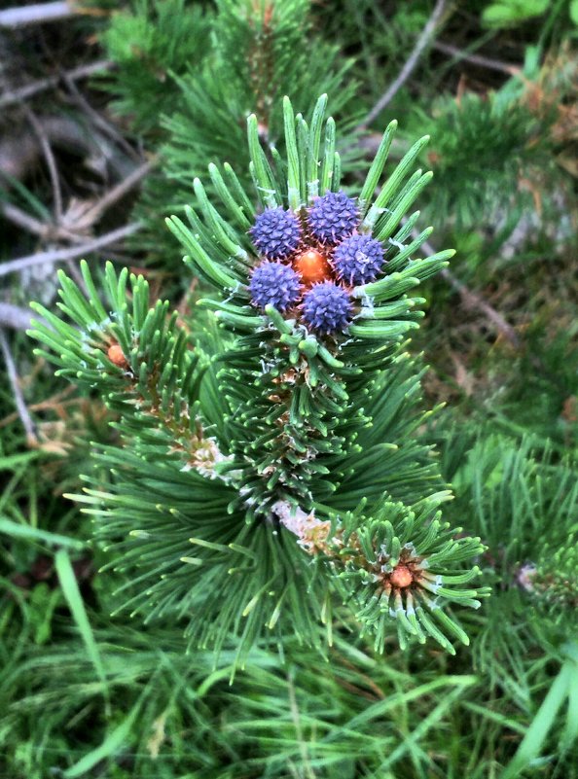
**Question:** I want to know how far the green grass blade at <78, 612> is from the camera. In centimetres, please. Just the number.
**Answer:** 29.1

**Question:** The spot at <551, 385> closer than the blue-purple cone at <276, 233>?
**Answer:** No.

**Question:** Which lies at the greater depth: the spot at <275, 86> or the spot at <309, 401>?
**Answer:** spot at <275, 86>

**Question:** How far away does the spot at <34, 290> sit from the point where this was shot? In centimetres, please. Just the number.
**Answer:** 34.7

